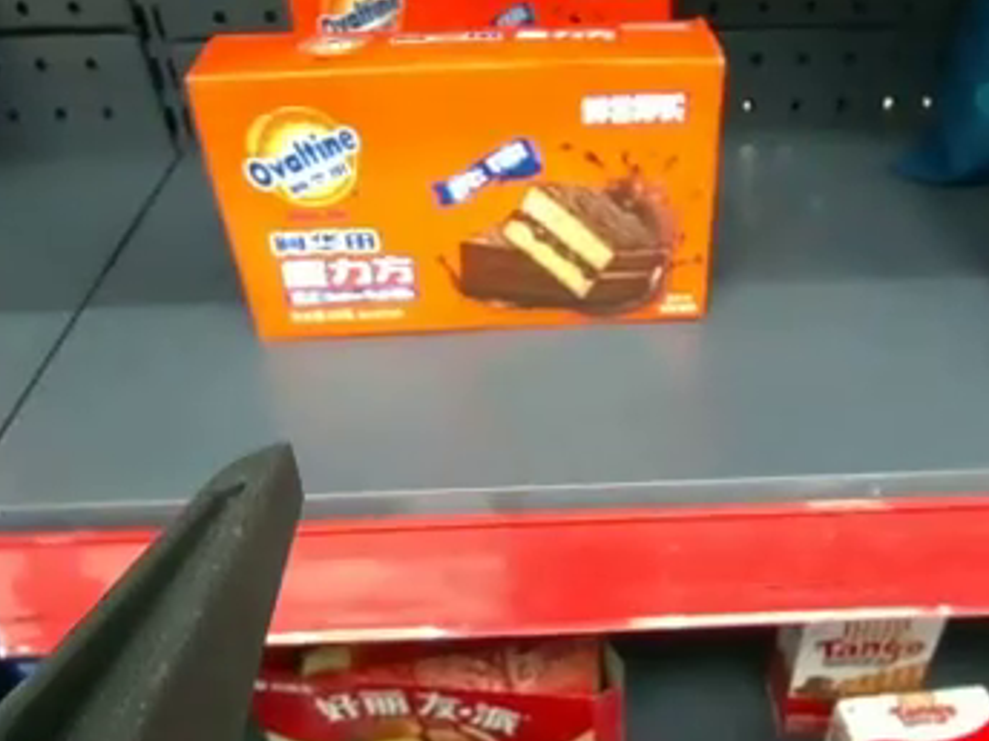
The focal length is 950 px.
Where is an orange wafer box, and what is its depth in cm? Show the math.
Pixel: (452, 168)
Edge pixels: (214, 188), (717, 172)
Size in the image = √((717 − 214)² + (188 − 172)²) = 503 px
Real size ≈ 17.8 cm
Distance = focal length × real size ÷ size in the image = 950 × 17.8 ÷ 503 = 33.6 cm
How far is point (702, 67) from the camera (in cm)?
32.1
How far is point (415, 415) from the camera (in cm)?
33.8
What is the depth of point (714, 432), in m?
0.33
